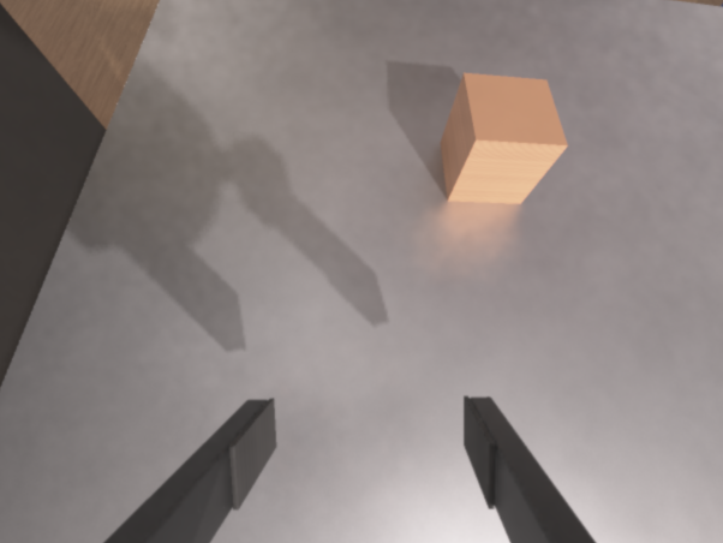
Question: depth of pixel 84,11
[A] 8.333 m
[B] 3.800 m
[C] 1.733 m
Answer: C

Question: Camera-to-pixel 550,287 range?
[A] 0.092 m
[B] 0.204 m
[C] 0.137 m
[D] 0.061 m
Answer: B

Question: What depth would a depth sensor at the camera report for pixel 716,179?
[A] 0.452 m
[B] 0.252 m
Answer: B

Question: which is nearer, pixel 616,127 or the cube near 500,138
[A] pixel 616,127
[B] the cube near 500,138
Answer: B

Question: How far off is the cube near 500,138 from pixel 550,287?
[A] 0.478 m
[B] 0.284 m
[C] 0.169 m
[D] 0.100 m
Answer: D

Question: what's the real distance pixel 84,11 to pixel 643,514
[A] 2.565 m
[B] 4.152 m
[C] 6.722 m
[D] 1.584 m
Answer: A

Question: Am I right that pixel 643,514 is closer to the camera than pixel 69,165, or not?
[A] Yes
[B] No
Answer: A

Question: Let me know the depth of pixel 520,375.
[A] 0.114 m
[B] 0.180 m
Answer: B

